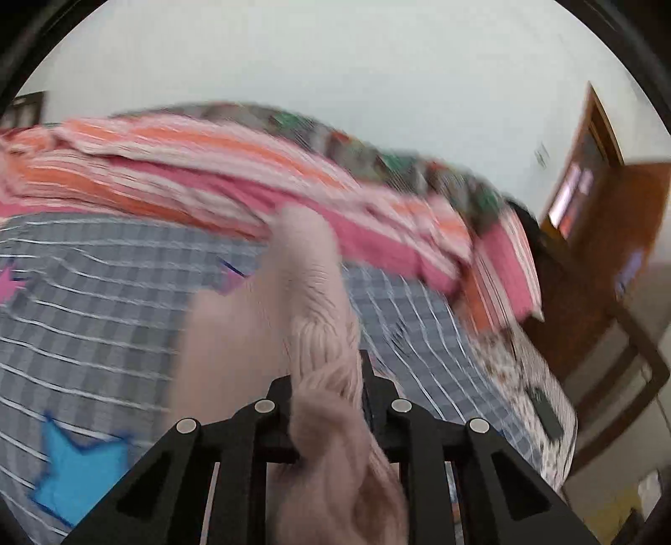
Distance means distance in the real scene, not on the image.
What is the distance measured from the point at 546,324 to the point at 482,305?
0.936 ft

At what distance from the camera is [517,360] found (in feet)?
1.57

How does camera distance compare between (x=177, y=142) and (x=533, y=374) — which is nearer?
(x=177, y=142)

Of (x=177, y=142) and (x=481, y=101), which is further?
(x=481, y=101)

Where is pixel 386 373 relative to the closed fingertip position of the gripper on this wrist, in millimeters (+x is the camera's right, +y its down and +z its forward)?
(75, 79, 208)

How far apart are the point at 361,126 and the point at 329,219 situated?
0.36m

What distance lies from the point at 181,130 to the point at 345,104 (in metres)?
0.42

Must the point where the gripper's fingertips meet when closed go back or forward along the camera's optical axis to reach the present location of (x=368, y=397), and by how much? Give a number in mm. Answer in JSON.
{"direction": "back", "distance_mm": 45}

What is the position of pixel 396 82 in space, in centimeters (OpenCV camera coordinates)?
(18.5, -59.5, 54.1)

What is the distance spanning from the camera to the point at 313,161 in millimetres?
495

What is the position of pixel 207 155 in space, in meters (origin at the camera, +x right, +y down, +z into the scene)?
(-0.220, -0.241, 0.374)

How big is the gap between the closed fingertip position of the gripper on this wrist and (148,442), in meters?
0.19

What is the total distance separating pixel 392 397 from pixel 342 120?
698 mm

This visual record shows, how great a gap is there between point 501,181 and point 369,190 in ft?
2.41

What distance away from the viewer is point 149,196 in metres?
0.37

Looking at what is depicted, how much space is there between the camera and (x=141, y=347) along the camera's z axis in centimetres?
23.1

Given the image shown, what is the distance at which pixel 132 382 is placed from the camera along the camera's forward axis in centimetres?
19.1

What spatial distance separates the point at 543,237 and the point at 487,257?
0.27 meters

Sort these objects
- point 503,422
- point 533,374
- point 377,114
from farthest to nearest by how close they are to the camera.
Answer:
1. point 377,114
2. point 533,374
3. point 503,422

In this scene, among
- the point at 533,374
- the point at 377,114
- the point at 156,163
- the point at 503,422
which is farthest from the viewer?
the point at 377,114

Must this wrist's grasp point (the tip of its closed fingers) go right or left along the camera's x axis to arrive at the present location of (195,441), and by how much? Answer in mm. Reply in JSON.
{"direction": "left", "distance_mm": 40}

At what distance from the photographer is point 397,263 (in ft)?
1.74

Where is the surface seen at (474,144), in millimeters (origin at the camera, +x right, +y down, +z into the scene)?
(516, -529, 712)

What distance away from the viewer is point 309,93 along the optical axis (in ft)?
1.70

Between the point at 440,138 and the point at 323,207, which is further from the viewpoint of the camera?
the point at 440,138

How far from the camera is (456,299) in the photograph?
0.58 meters

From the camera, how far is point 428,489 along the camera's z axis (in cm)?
4.4
